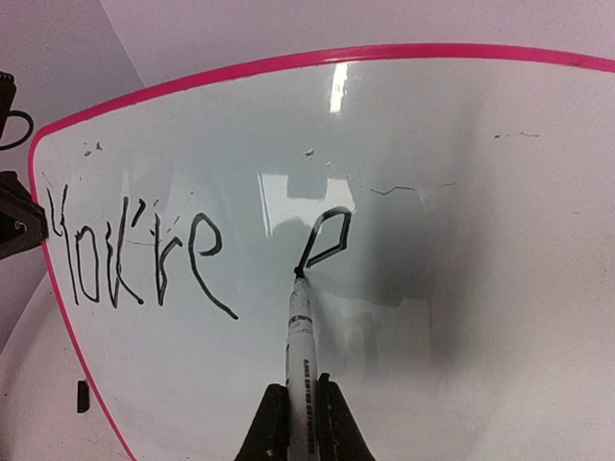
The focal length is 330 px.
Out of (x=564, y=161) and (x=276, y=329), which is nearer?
(x=564, y=161)

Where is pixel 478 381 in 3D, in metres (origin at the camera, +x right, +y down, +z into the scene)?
(0.084, 0.071, 0.132)

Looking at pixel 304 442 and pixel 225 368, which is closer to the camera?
pixel 304 442

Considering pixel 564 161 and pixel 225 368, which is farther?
pixel 225 368

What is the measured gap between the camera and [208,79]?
4.91 inches

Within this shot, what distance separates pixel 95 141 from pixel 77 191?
3.3 cm

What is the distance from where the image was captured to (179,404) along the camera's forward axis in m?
0.182

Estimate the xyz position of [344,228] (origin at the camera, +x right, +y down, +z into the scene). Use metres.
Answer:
(0.017, -0.002, 0.129)

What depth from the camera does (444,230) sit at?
0.392 feet

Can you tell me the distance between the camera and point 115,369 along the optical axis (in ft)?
0.624

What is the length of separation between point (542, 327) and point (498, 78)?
10.8 cm

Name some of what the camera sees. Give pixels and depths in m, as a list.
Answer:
- marker [300, 336]: 0.105 m

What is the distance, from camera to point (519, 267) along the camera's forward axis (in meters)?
0.115

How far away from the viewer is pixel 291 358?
96mm

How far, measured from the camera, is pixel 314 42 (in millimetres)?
443

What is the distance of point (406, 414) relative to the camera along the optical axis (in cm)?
14.4

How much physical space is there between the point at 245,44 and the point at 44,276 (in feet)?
1.786

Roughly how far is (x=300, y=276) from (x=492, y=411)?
124mm
